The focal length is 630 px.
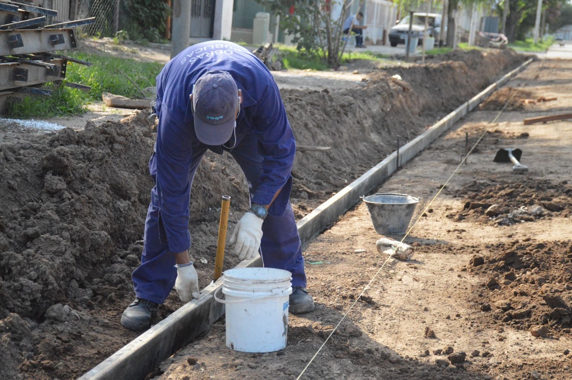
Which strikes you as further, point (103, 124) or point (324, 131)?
point (324, 131)

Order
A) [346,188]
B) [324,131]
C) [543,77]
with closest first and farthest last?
[346,188] < [324,131] < [543,77]

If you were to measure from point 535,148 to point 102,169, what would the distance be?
26.6 feet

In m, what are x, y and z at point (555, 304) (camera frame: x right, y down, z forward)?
(1.86, 0.79, 4.31)

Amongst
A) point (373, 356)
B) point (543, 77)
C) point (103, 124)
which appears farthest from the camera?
point (543, 77)

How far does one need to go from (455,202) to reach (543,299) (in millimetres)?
2968

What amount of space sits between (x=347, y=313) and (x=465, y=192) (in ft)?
13.1

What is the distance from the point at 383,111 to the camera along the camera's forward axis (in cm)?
1162

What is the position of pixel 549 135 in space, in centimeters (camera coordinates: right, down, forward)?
(500, -103, 1188)

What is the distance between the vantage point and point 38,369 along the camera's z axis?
10.9ft

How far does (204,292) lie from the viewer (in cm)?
410

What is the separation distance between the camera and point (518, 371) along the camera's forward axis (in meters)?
3.62

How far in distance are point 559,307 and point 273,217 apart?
6.73 ft

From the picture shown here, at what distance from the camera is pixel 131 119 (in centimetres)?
603

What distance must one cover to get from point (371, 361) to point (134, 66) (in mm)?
7585

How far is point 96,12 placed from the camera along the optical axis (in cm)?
1424

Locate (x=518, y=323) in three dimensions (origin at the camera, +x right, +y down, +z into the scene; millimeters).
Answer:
(1577, 907, 4258)

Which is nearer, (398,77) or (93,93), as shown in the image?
(93,93)

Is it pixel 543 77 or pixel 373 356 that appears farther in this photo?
pixel 543 77

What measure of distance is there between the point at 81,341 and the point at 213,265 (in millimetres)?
1504

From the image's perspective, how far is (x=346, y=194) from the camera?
7.07m

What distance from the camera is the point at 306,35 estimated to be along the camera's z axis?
1770 centimetres

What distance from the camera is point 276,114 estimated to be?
11.6 ft
